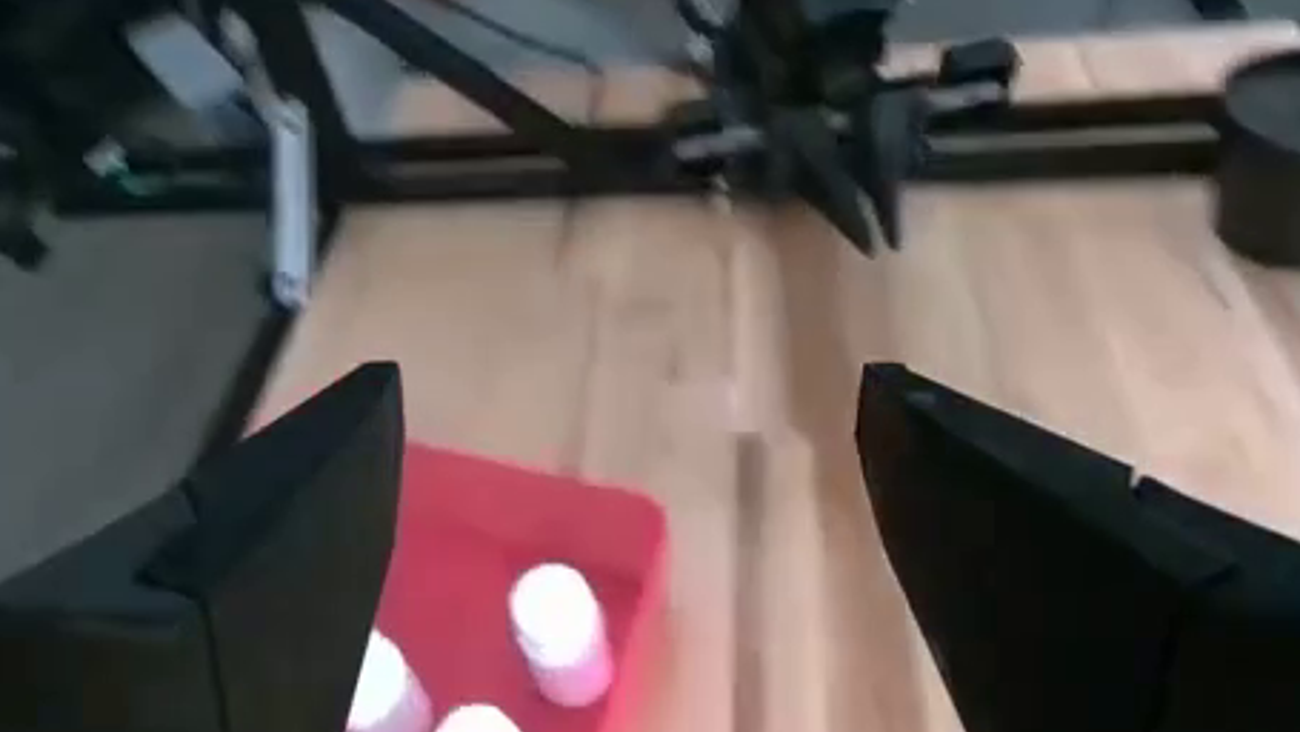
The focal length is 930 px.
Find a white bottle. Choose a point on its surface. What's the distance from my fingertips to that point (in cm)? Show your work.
Where the fingertips would meet: pixel (646, 398), depth ≈ 10.9 cm
White bottle: pixel (555, 610), depth ≈ 41.4 cm
Forward = object depth − fingertip depth = 41.4 − 10.9 = 30.5 cm
Right of the fingertips ≈ -1.1 cm
Down from the fingertips ≈ 14.7 cm
Total distance = √(forward² + right² + down²) = √(30.5² + (-1.1)² + 14.7²) = 33.9 cm
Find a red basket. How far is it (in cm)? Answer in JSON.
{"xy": [498, 518], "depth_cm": 50.8}
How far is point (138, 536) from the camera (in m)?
0.066
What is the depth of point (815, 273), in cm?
63.5
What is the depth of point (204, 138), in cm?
86.6
